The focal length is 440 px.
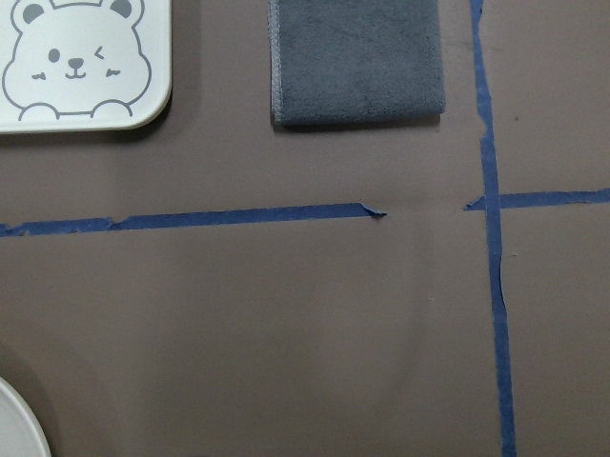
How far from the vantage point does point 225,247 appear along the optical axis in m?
0.314

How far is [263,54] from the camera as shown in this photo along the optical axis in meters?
0.320

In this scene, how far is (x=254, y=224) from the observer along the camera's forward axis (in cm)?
31.4

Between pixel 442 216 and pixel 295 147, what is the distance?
114 millimetres

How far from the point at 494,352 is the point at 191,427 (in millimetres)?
216

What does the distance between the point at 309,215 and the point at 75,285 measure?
0.175 m

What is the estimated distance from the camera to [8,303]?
0.319 m

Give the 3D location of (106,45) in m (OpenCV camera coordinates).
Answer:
(-0.148, -0.135, 0.325)

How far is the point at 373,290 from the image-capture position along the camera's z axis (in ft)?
1.007

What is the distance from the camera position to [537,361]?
0.981 feet

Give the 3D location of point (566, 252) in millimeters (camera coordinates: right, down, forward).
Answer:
(179, 18, 302)

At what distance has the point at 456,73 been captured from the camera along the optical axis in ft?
1.024

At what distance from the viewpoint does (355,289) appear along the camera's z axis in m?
0.308

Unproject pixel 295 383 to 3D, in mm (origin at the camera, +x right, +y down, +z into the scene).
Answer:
(-7, 109, 306)

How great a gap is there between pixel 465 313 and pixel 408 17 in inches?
8.19

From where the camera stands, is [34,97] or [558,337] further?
[34,97]

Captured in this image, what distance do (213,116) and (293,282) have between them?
13.3cm

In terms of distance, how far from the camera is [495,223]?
0.305 metres

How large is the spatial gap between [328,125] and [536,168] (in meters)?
0.148
